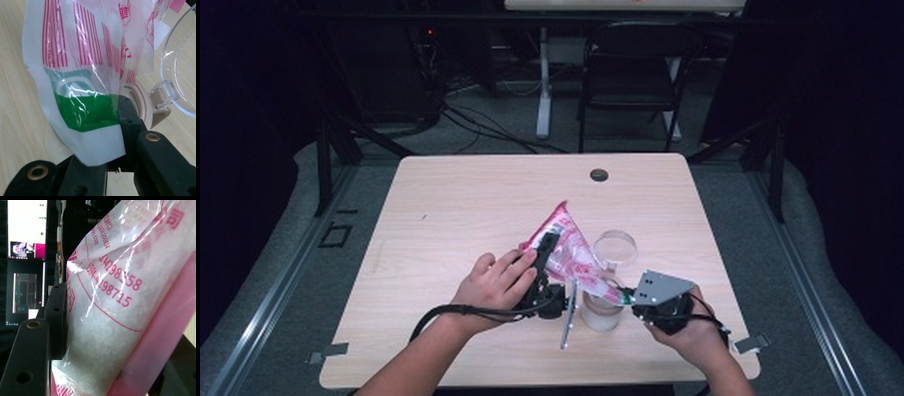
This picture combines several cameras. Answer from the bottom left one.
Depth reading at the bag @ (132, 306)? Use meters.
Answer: Roughly 0.068 m.
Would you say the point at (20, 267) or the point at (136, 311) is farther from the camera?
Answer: The point at (20, 267).
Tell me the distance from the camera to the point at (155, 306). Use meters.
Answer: Roughly 0.068 m.
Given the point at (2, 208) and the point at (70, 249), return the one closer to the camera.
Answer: The point at (70, 249).
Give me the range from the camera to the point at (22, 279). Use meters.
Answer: Roughly 1.869 m.
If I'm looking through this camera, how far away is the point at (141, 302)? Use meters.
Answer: Roughly 0.067 m.
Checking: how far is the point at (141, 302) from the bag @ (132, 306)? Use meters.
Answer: Roughly 0.004 m.
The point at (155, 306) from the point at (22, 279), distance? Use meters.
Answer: Roughly 2.004 m.
